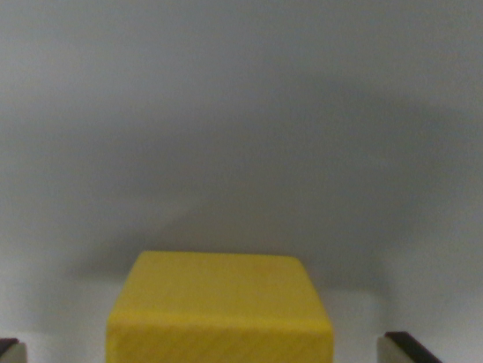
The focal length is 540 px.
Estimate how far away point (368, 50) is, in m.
0.139
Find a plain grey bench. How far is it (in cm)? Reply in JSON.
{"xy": [202, 98], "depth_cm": 14.1}
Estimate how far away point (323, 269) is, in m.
0.146
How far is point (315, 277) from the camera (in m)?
0.147
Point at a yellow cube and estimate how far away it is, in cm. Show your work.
Position in the image: (219, 311)
Edges: (114, 307), (323, 307)
Size in the image = 323 - 114 = 209 px
Physical size ~ 4.3 cm
Depth = focal length * physical size / size in the image = 540 * 4.3 / 209 = 11.1 cm
